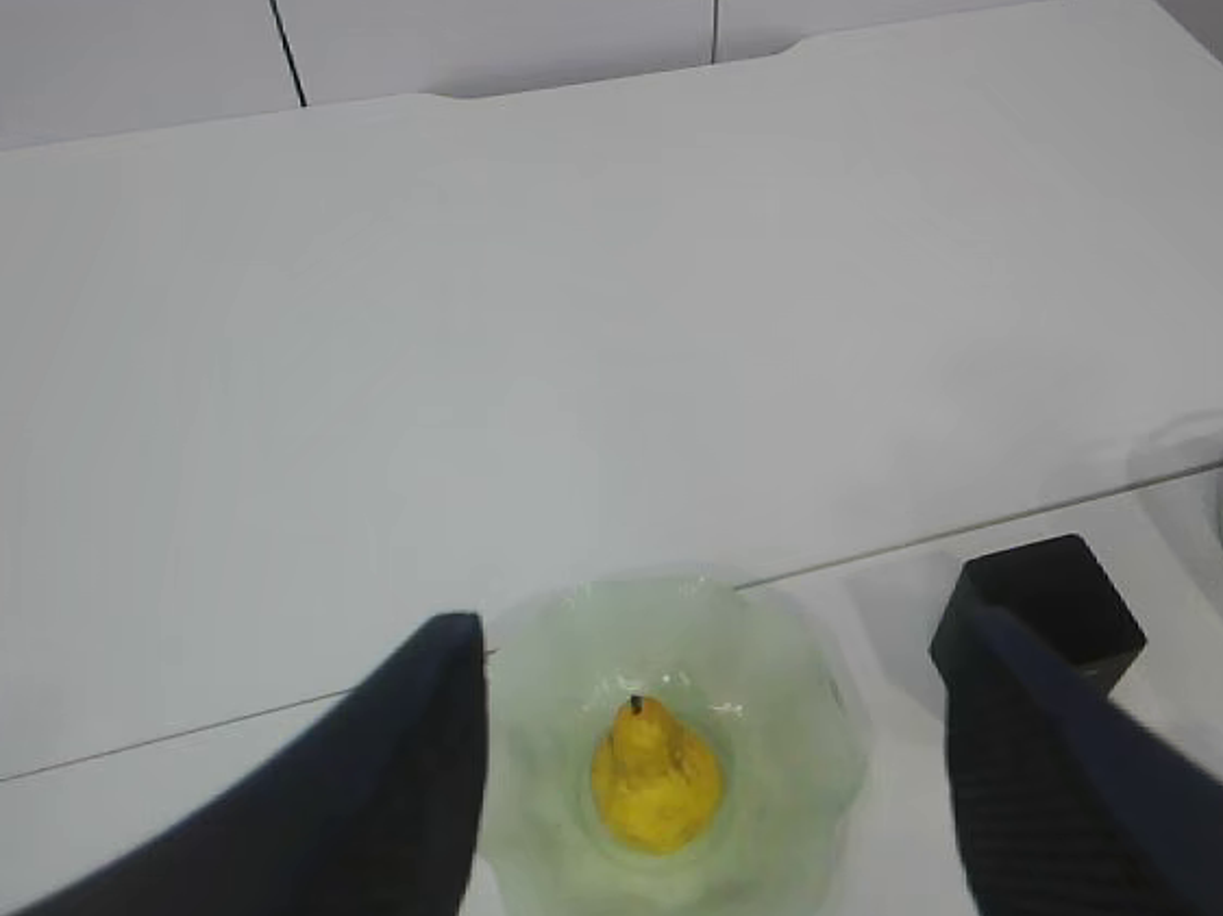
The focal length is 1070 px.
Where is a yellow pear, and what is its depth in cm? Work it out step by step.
Pixel: (656, 773)
Endpoints: (602, 740), (706, 826)
Size in pixels = √((706 − 602)² + (826 − 740)²) = 135 px
True size ≈ 7.1 cm
Distance = focal length × true size / size in pixels = 1070 × 7.1 / 135 = 56.3 cm
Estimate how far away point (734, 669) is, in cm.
64.1
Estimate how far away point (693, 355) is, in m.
0.834
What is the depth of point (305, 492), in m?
0.740
